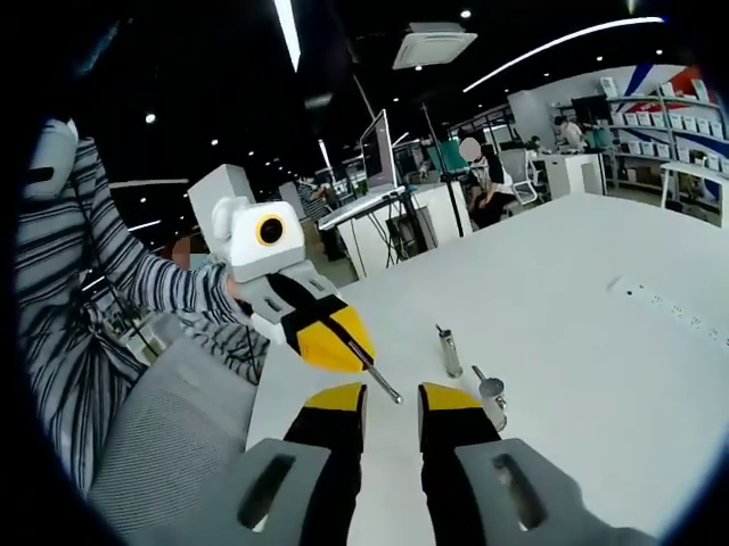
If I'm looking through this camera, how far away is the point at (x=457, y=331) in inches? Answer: 12.6 inches.
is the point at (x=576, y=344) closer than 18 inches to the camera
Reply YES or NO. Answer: YES.
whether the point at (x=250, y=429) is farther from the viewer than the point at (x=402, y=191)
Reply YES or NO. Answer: NO.
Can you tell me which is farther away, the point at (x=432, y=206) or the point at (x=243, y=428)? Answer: The point at (x=432, y=206).
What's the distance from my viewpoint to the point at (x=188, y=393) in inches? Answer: 9.2 inches.
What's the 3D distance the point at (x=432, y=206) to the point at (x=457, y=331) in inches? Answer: 74.4 inches.
